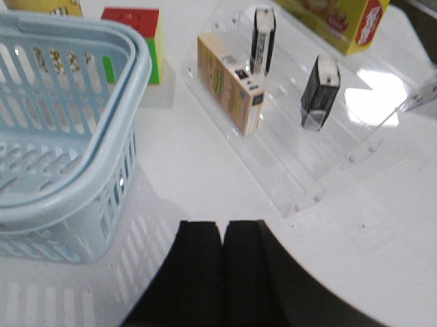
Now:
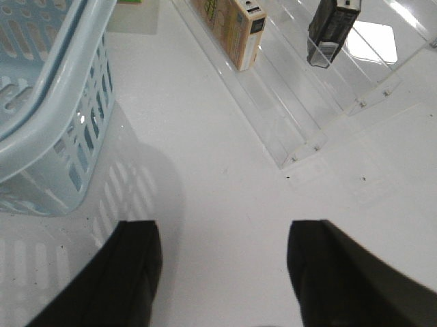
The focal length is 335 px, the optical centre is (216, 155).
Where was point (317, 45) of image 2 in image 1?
[308, 113]
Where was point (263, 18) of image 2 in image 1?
[262, 93]
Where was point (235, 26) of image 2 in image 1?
[239, 101]
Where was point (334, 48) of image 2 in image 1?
[323, 115]
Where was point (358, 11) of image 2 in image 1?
[338, 86]
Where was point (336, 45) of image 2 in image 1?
[324, 112]
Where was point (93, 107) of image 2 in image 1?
[121, 168]
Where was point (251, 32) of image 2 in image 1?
[253, 104]
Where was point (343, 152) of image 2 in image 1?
[340, 204]
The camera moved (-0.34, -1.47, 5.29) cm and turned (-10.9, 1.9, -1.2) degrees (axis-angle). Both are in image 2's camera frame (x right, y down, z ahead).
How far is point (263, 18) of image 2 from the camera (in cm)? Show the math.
Same point in image 1: (262, 93)
Lens distortion: small
Corrected for the turn = (262, 93) rotated by (10.9, -1.9, 1.2) degrees = (255, 25)
Disparity in x = 255 - 263 = -8 px, too small to triangulate
Depth by eye ≈ 36.9 cm
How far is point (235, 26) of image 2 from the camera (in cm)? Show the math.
Same point in image 1: (239, 101)
Lens distortion: small
Corrected for the turn = (239, 101) rotated by (10.9, -1.9, 1.2) degrees = (231, 33)
Disparity in y = 33 - 26 = 7 px, too small to triangulate
Depth by eye ≈ 39.2 cm
